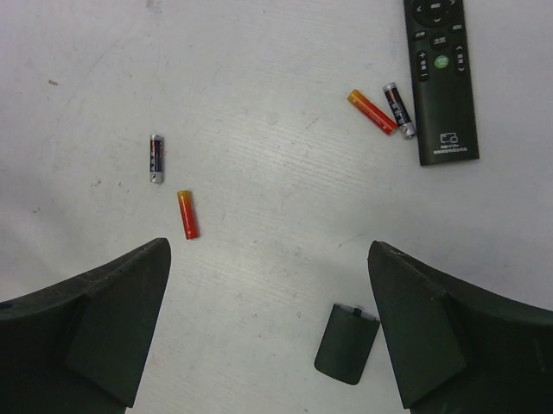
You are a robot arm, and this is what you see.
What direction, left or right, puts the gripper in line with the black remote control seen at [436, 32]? My answer: right.
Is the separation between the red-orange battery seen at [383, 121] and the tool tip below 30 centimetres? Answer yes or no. Yes
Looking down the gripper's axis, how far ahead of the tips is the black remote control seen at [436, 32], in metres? Looks like 0.164 metres.
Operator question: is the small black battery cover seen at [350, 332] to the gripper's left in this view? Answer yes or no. No
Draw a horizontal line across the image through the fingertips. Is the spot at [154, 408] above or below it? The spot at [154, 408] appears below the fingertips in the image.
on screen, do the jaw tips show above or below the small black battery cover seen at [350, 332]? In the photo, the jaw tips are above the small black battery cover seen at [350, 332].
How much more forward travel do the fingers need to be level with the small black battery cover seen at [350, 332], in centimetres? Something like 1.3 centimetres.
